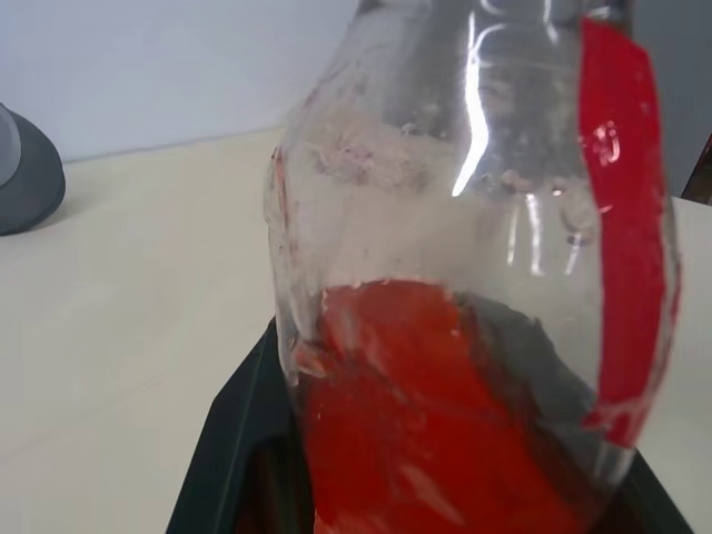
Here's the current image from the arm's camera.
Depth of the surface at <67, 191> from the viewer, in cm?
It's 44.5 centimeters away.
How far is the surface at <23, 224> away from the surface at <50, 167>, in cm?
5.4 centimeters or so.
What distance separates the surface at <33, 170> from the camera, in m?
Looks like 0.367 meters.
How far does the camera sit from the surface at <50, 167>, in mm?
Estimated at 380 millimeters.
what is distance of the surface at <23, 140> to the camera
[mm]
362 millimeters.
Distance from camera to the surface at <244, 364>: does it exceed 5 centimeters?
Yes.
